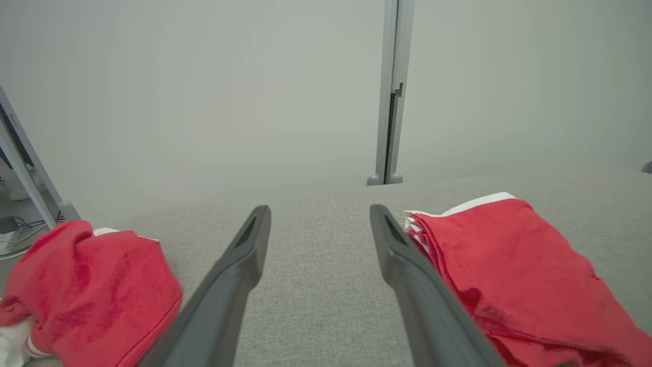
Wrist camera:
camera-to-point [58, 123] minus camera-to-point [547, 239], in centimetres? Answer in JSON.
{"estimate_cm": 40.1}

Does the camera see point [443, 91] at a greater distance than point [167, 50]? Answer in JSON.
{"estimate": true}

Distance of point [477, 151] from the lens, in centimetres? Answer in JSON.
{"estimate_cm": 78.1}

